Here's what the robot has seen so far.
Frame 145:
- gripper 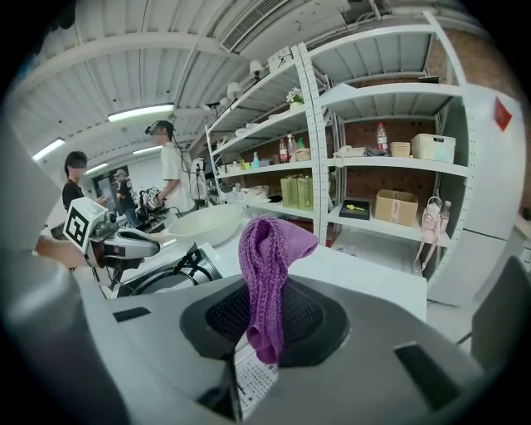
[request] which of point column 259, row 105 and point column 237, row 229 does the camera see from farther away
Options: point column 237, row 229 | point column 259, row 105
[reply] point column 259, row 105
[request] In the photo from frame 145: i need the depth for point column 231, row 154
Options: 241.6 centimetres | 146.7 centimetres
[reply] 241.6 centimetres
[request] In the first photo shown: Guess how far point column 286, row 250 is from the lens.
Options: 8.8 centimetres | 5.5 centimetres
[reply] 8.8 centimetres
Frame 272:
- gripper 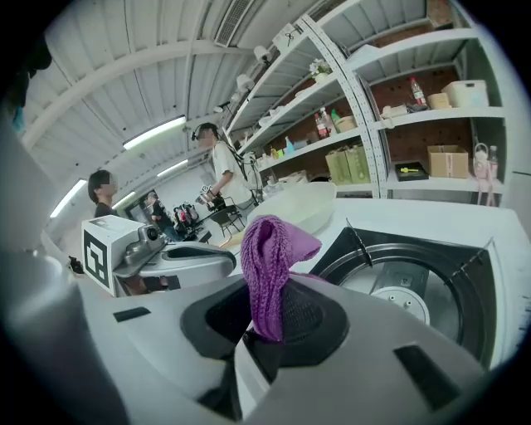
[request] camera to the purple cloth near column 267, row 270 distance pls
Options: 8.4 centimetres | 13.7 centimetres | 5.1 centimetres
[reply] 8.4 centimetres
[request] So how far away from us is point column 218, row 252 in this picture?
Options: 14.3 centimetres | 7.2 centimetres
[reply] 14.3 centimetres
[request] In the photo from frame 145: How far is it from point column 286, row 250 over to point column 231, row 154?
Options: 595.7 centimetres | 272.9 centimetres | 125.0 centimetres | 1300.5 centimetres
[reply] 272.9 centimetres
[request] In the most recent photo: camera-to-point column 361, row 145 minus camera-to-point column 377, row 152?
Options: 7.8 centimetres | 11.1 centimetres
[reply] 11.1 centimetres
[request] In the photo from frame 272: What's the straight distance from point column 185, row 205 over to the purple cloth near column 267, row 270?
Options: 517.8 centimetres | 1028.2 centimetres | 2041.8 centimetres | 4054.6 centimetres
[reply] 517.8 centimetres
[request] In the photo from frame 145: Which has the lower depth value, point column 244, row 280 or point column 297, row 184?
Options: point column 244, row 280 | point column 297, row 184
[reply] point column 244, row 280
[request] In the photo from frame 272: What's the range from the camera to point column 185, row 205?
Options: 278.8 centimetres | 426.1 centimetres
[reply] 426.1 centimetres
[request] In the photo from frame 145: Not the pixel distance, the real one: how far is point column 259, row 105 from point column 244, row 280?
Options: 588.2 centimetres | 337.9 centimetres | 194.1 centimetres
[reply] 194.1 centimetres
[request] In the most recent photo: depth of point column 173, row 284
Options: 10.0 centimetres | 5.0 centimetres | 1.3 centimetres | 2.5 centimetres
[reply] 10.0 centimetres
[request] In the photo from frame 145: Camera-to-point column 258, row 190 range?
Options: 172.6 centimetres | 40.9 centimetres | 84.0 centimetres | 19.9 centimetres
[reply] 172.6 centimetres
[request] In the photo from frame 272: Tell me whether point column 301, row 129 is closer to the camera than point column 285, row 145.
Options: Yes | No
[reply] Yes
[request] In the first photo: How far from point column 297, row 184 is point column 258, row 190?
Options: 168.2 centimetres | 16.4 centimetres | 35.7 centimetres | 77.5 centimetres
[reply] 77.5 centimetres
